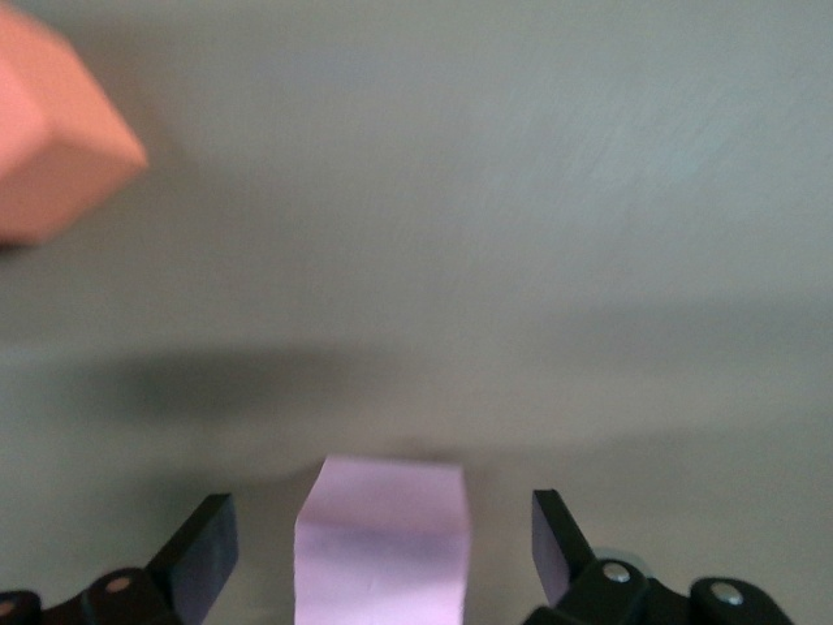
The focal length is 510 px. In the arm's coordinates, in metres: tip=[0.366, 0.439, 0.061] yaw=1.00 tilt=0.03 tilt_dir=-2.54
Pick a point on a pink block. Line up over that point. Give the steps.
Pink block: pixel (383, 527)
Spot straight below the gripper: (398, 430)
Error right in the image ≈ -0.001 m
Error up in the image ≈ -0.010 m
Image right, in the arm's axes = (cos(yaw), sin(yaw)) = (cos(1.00), sin(1.00)) = (0.540, 0.841)
Image up, in the arm's axes = (-sin(yaw), cos(yaw)) = (-0.841, 0.540)
Move = error right × image right + error up × image up = -0.001 × (0.540, 0.841) + (-0.010) × (-0.841, 0.540) = (0.008, -0.006) m
New position = tip + move = (0.366, 0.439) + (0.008, -0.006) = (0.374, 0.433) m
Distance to move = √(0.008² + (-0.006)²) = 0.010 m
Lined up to begin with (within 0.02 m)? 0.010 < 0.02, so yes
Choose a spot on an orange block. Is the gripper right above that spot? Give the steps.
Orange block: pixel (70, 150)
Spot straight below the gripper: (398, 430)
Error right in the image ≈ -0.116 m
Error up in the image ≈ 0.119 m
Image right, in the arm's axes = (cos(yaw), sin(yaw)) = (cos(1.00), sin(1.00)) = (0.540, 0.841)
Image up, in the arm's axes = (-sin(yaw), cos(yaw)) = (-0.841, 0.540)
Move = error right × image right + error up × image up = -0.116 × (0.540, 0.841) + 0.119 × (-0.841, 0.540) = (-0.163, -0.033) m
New position = tip + move = (0.366, 0.439) + (-0.163, -0.033) = (0.203, 0.406) m
Distance to move = √((-0.163)² + (-0.033)²) = 0.166 m
Lined up (within 0.02 m)? 0.166 ≥ 0.02, so no
